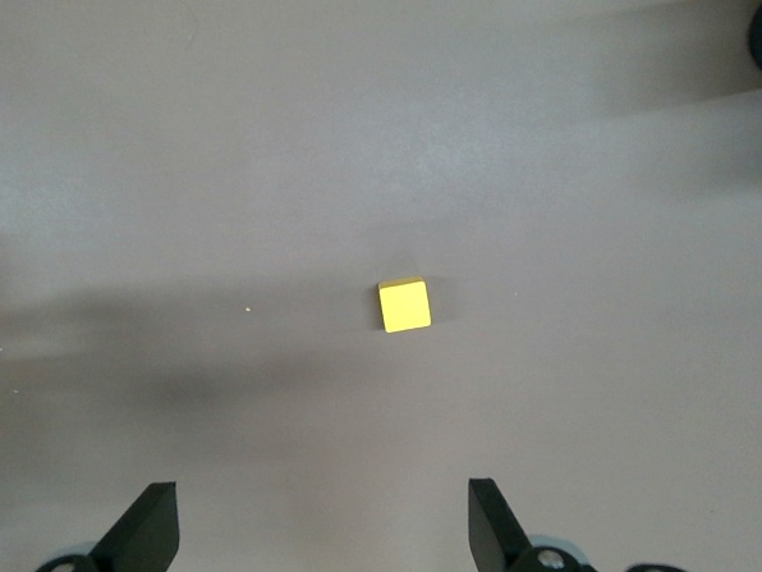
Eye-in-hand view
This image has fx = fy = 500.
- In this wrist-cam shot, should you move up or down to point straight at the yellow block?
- up
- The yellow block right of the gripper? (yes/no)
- yes
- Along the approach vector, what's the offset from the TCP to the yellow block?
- 37.5 cm
